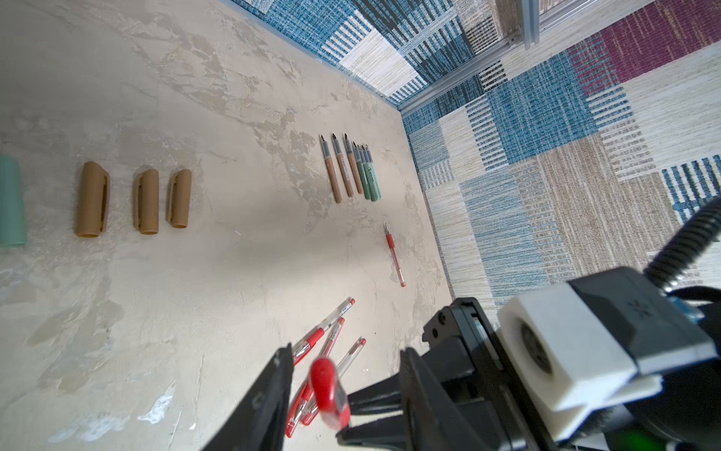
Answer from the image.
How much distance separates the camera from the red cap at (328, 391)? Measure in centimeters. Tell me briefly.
The red cap at (328, 391) is at a depth of 8 cm.
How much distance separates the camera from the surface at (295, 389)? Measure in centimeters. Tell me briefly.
The surface at (295, 389) is at a depth of 31 cm.
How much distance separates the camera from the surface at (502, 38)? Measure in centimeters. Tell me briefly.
The surface at (502, 38) is at a depth of 71 cm.
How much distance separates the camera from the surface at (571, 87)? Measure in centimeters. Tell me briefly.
The surface at (571, 87) is at a depth of 64 cm.
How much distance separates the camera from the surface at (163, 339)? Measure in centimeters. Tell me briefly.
The surface at (163, 339) is at a depth of 22 cm.
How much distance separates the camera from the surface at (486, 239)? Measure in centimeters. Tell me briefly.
The surface at (486, 239) is at a depth of 77 cm.
